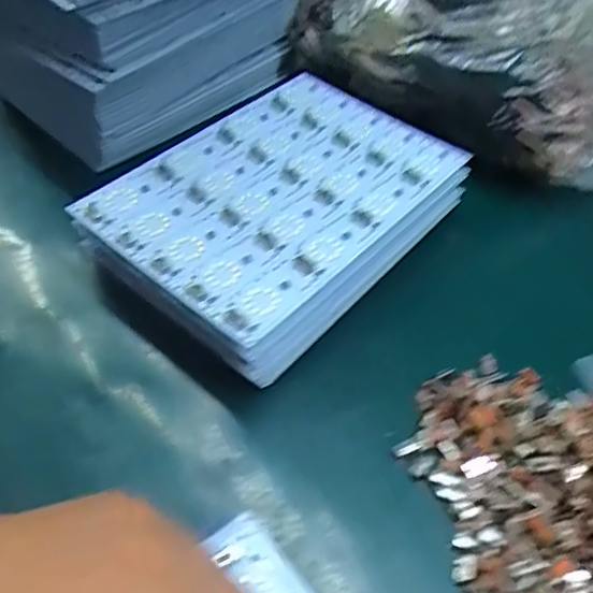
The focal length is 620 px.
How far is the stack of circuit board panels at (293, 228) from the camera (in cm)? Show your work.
Edge pixels: (160, 311), (372, 106)
Real span ≈ 21.4 cm
Apparent span = √((372 − 160)² + (311 − 106)²) = 295 px
Depth = focal length × real span ÷ apparent span = 620 × 21.4 ÷ 295 = 45.0 cm
